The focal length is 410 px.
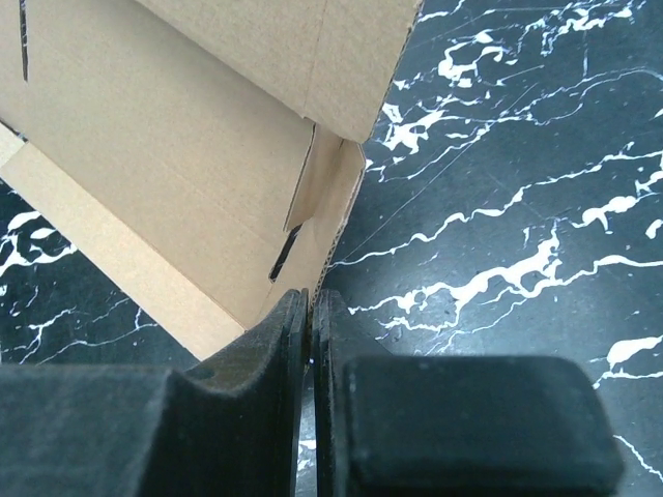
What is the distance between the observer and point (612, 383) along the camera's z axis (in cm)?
3.3

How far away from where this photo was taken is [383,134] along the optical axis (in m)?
0.24

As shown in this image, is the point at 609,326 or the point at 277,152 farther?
the point at 609,326

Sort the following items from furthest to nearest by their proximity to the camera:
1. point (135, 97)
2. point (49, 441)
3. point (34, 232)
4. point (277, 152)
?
1. point (34, 232)
2. point (135, 97)
3. point (277, 152)
4. point (49, 441)

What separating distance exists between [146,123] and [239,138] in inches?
2.33

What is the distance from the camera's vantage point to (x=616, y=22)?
240 mm

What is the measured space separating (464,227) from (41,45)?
9.83 inches

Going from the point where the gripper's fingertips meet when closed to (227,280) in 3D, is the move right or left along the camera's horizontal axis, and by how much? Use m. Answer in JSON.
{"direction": "left", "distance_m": 0.050}

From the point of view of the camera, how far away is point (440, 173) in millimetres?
233

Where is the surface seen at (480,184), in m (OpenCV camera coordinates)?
(0.083, -0.038, 0.228)

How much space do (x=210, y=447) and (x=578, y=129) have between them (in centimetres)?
25.3

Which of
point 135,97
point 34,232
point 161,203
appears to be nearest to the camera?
point 135,97

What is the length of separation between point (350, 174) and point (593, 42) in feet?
0.67

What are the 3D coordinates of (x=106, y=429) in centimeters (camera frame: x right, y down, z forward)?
(-1.7, 1.3, 3.0)

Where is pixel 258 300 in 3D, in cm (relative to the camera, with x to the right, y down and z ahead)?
(-4.0, 2.6, 22.1)

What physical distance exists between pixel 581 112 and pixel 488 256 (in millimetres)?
101

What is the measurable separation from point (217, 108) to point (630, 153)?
217 mm

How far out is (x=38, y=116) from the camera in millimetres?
246

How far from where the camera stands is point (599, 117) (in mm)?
227

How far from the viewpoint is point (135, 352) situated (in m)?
0.23

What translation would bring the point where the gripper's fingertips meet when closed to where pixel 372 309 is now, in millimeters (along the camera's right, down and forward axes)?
(30, 14, 70)

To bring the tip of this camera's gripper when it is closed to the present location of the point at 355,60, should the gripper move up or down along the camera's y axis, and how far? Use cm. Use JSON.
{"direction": "up", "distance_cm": 6.3}

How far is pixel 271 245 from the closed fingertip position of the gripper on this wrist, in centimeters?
5.5

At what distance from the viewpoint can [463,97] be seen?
0.24 metres

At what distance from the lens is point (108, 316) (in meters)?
0.24

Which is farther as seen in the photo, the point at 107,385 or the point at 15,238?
the point at 15,238

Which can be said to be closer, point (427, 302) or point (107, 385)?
point (107, 385)
